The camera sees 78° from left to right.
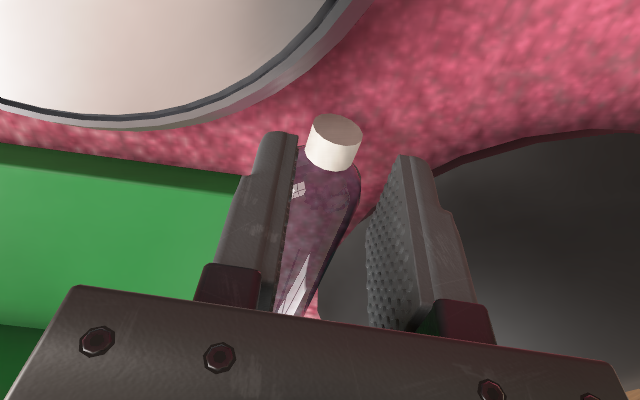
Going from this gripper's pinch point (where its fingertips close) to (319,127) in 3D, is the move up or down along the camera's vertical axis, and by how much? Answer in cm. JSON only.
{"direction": "up", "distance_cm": 2.6}

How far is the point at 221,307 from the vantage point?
2.59 inches

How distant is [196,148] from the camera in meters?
0.21

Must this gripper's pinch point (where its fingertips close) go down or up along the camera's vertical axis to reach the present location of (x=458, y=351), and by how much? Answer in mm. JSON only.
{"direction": "down", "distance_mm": 29}

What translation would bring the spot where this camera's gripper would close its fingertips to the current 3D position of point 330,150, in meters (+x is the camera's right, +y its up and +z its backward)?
(-0.001, 0.017, -0.030)

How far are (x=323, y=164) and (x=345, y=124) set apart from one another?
20 millimetres

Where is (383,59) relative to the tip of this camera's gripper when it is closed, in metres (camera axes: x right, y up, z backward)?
(0.021, 0.056, -0.036)

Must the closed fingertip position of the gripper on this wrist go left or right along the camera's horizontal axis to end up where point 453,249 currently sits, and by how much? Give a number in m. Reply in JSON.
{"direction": "right", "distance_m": 0.026}

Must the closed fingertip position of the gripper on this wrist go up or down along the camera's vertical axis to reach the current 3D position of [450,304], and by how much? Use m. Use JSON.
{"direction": "down", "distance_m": 0.025}

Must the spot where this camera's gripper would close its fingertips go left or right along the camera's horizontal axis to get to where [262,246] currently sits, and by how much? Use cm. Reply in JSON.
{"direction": "left", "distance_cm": 1.7}

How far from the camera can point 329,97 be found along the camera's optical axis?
0.595 feet

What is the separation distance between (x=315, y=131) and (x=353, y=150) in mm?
18

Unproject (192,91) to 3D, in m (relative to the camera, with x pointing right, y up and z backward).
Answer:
(-0.045, 0.038, -0.141)

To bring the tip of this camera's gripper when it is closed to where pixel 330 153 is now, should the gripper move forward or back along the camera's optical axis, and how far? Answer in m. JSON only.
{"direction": "forward", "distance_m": 0.031}

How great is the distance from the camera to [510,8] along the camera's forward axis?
0.15 metres

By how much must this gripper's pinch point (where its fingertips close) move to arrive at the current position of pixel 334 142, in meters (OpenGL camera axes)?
(0.001, 0.020, -0.028)

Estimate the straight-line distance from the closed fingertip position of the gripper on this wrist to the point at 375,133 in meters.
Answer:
0.07

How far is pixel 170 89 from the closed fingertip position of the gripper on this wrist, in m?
0.07

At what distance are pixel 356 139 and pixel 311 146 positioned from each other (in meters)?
0.02

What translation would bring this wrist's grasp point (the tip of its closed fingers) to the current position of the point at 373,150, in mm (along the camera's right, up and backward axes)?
(22, 21, -69)
